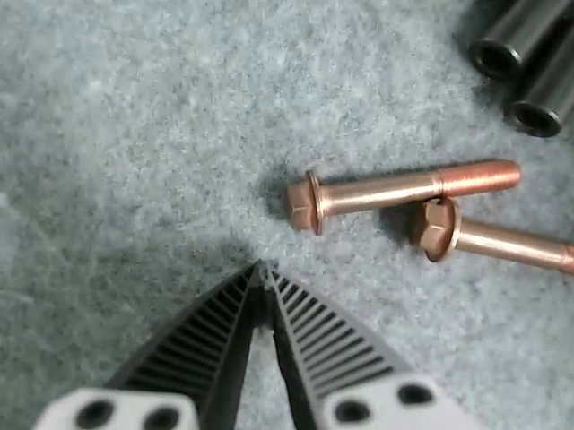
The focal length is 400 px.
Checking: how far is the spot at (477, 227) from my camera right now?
12.3 cm

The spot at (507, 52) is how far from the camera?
12.3 cm

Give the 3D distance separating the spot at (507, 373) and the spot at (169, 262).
11.6 cm

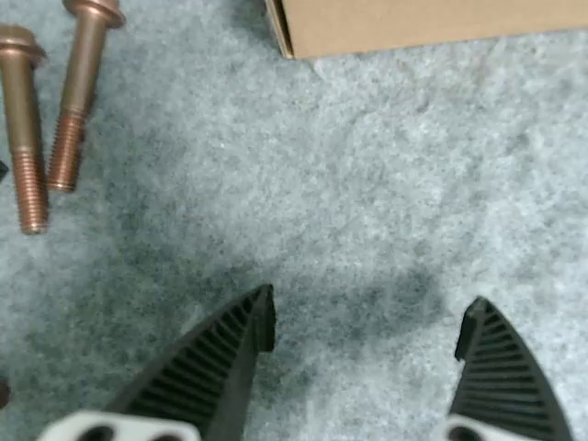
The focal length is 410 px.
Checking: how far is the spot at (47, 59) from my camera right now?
15.8 cm

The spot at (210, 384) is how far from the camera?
8.9 cm

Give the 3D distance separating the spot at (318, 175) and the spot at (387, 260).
3.7 cm

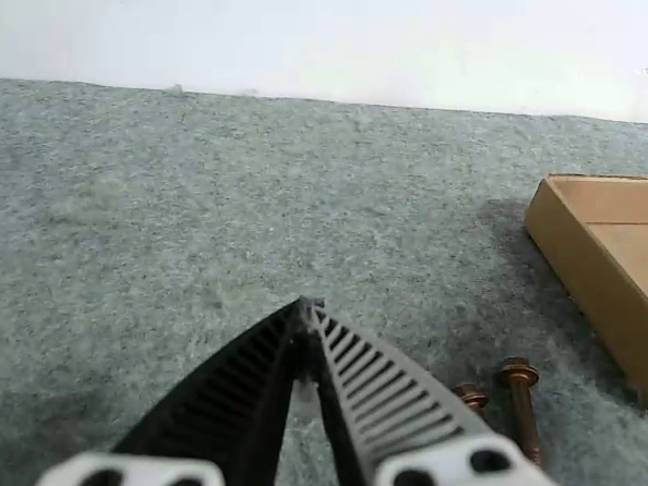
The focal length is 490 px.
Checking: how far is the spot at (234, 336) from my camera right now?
24.8 cm

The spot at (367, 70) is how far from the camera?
44.7 cm

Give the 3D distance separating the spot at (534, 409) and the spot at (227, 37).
35.5 cm

